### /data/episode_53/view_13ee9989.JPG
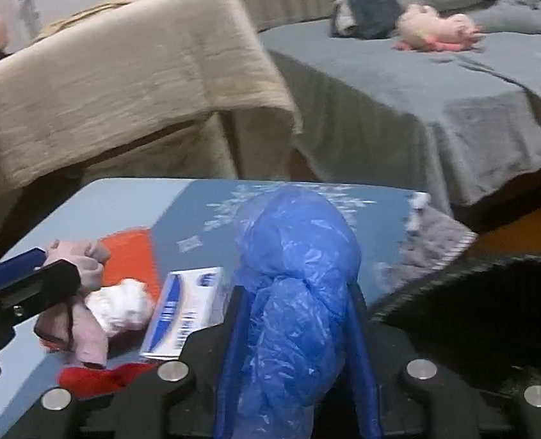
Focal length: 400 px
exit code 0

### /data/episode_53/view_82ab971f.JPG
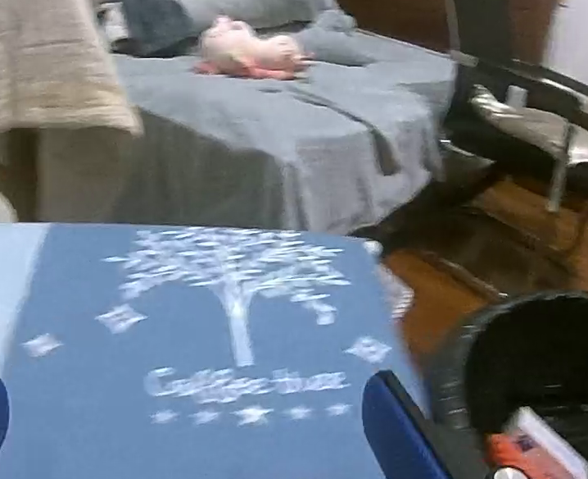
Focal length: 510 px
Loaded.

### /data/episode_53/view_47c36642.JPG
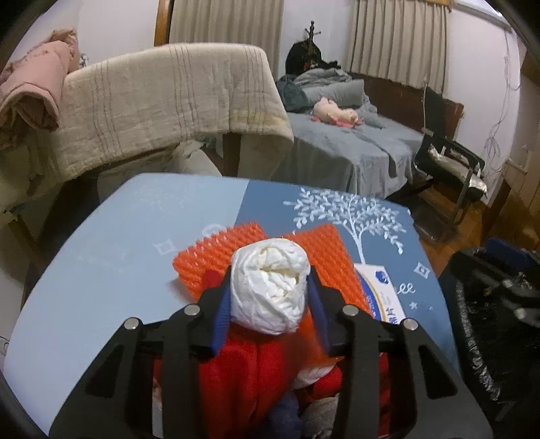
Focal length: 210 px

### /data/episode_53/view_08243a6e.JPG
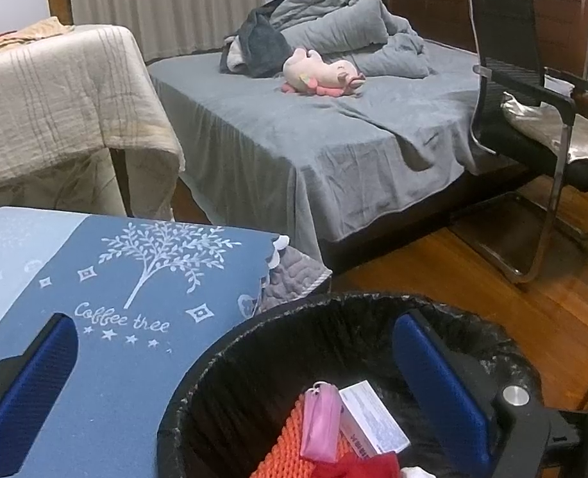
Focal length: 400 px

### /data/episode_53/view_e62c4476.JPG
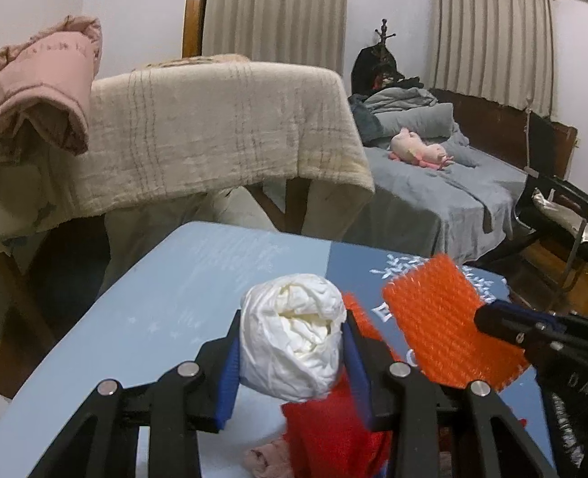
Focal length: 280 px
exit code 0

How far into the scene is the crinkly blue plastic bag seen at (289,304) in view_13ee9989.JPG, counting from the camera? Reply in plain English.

Its depth is about 4.4 in.

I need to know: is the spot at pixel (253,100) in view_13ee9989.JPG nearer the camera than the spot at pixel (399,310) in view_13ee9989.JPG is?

Nope.

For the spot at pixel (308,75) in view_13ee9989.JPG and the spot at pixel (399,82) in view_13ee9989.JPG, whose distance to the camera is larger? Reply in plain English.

That's the spot at pixel (308,75) in view_13ee9989.JPG.

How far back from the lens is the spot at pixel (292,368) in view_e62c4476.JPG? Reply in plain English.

It's about 3.7 in away.

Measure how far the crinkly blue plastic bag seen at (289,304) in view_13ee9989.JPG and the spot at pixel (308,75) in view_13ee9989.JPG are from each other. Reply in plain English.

My estimate is 55.2 in.

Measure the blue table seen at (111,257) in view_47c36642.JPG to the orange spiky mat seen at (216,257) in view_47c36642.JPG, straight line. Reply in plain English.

Roughly 6.3 in.

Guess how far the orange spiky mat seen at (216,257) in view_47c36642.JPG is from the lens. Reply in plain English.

Depth: 7.3 in.

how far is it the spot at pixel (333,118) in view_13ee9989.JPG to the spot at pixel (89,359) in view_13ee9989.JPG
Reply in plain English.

Approximately 49.0 in.

